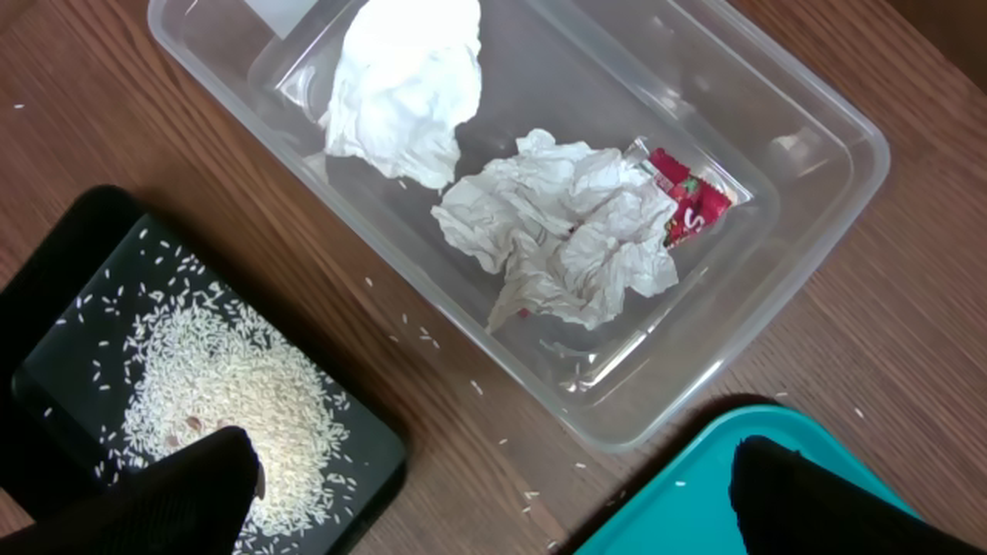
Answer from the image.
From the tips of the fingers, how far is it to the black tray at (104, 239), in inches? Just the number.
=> 14
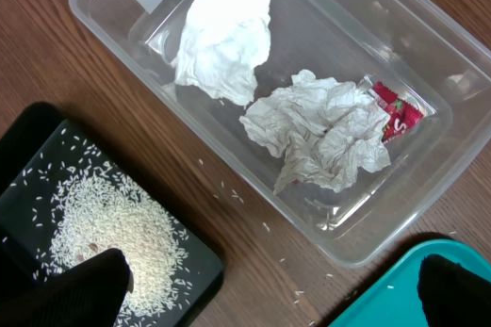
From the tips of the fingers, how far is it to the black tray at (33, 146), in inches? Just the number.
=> 15
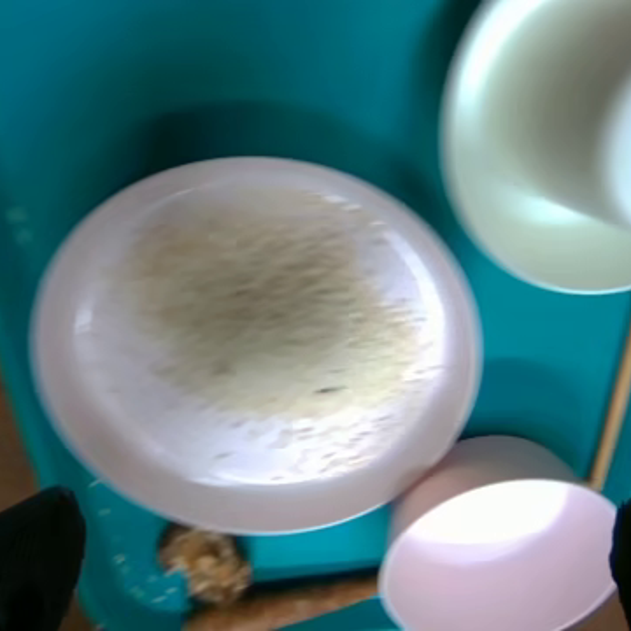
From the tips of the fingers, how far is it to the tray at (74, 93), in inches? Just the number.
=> 7
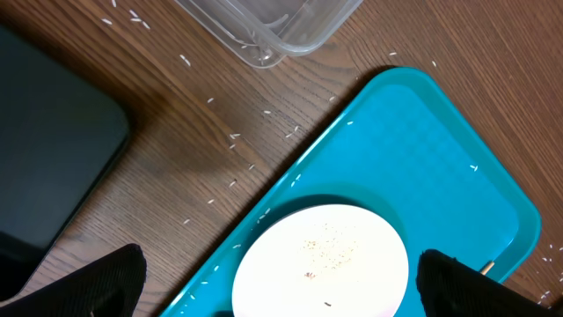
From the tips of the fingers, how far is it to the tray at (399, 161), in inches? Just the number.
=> 9
